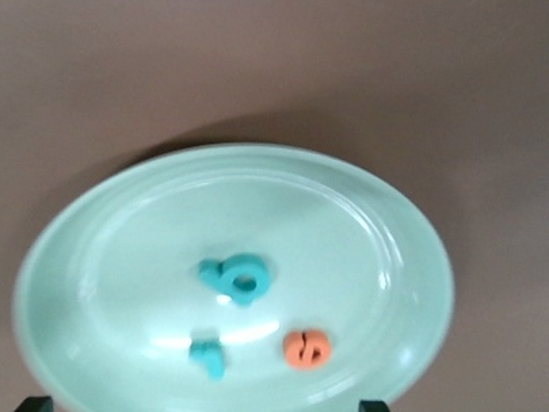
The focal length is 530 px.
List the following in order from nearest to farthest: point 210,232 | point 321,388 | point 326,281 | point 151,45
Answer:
point 151,45 → point 210,232 → point 326,281 → point 321,388

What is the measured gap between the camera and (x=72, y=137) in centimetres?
20.7

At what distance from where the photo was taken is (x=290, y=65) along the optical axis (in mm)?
199

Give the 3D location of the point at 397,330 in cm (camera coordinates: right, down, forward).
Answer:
(6.2, 6.3, 26.7)

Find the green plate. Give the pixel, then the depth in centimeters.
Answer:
(107,287), 24.7 centimeters

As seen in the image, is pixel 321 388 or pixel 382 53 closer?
pixel 382 53

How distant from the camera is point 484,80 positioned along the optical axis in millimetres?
210

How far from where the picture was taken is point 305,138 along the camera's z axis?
217 mm

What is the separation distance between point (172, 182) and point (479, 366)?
218 millimetres

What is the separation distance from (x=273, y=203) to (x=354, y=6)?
0.085m

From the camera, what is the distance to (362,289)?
0.260 metres

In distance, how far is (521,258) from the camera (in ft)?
0.874

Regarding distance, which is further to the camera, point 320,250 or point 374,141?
point 320,250

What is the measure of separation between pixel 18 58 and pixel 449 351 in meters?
0.265

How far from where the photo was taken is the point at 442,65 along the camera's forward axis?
20.5 cm

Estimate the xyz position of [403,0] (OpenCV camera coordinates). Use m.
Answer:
(0.045, -0.072, 0.189)

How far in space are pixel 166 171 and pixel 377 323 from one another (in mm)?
136

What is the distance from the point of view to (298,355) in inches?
10.94
